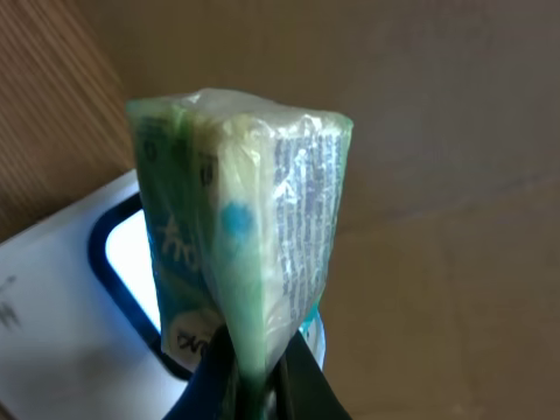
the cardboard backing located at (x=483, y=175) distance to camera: 0.19 m.
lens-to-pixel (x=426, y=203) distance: 0.21 m.
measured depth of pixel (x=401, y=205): 0.21 m.
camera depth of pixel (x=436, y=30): 0.18 m.
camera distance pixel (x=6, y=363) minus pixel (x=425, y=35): -0.06 m.
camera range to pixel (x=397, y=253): 0.23 m.
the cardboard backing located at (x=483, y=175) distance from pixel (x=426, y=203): 0.03 m.
